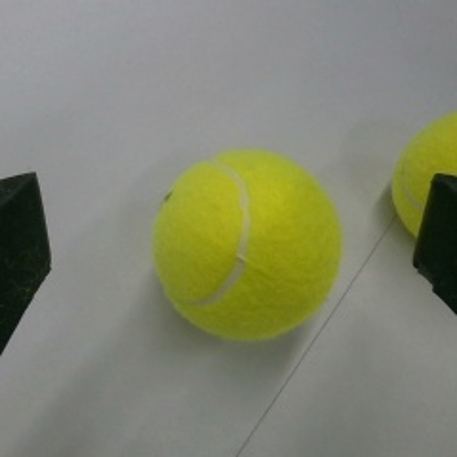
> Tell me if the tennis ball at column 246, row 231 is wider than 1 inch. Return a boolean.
True
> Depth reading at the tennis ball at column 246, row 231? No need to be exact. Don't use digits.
Five inches
